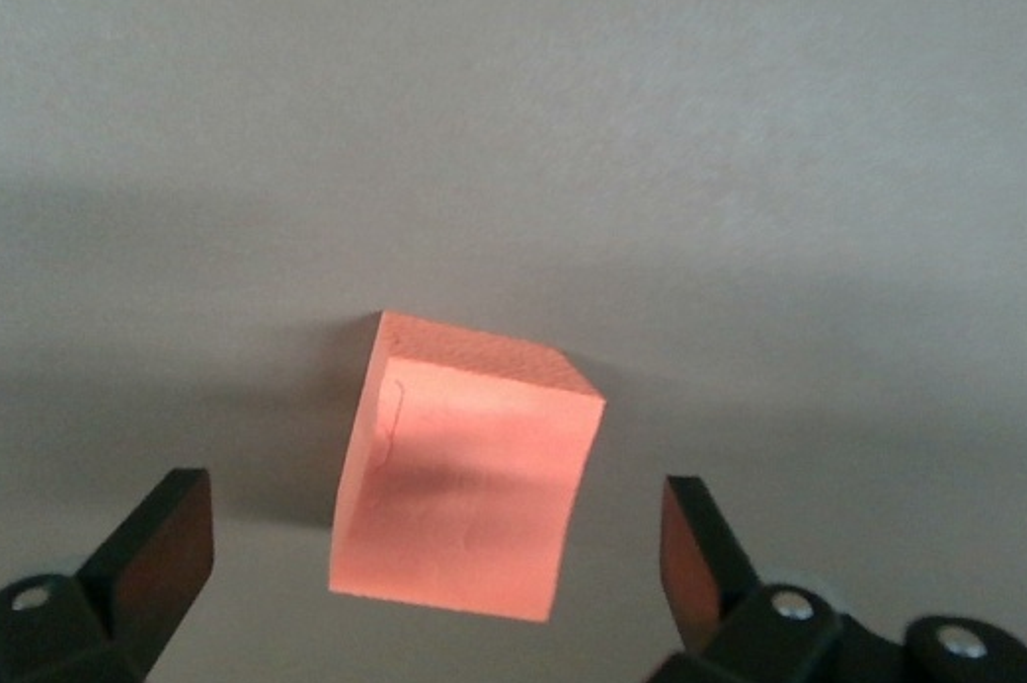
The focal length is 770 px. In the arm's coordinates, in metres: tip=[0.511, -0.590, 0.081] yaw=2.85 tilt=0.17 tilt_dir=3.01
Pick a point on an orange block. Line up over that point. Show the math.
Orange block: pixel (476, 423)
Where the gripper would land: (427, 473)
Gap right in the picture ≈ 0.013 m
Gap up in the picture ≈ 0.012 m
Picture right, in the arm's axes = (cos(yaw), sin(yaw)) = (cos(2.85), sin(2.85)) = (-0.958, 0.287)
Picture up, in the arm's axes = (-sin(yaw), cos(yaw)) = (-0.287, -0.958)
Move = gap right × picture right + gap up × picture up = 0.013 × (-0.958, 0.287) + 0.012 × (-0.287, -0.958) = (-0.016, -0.008) m
Goal = tip + move = (0.511, -0.590) + (-0.016, -0.008) = (0.495, -0.598) m
Distance to move = √((-0.016)² + (-0.008)²) = 0.018 m
Already lined up (within 0.02 m)? 0.018 < 0.02, so yes
